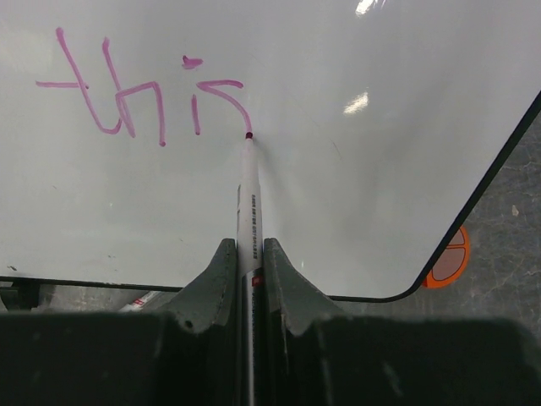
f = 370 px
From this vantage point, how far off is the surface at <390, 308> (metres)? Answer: ~0.321 m
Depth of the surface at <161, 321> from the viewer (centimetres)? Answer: ~4.0 cm
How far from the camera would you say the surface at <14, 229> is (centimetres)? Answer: ~22.4 cm
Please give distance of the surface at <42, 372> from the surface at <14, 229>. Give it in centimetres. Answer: ~24.0 cm
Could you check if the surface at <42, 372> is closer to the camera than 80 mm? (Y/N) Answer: Y
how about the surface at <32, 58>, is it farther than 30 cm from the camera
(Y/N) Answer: N
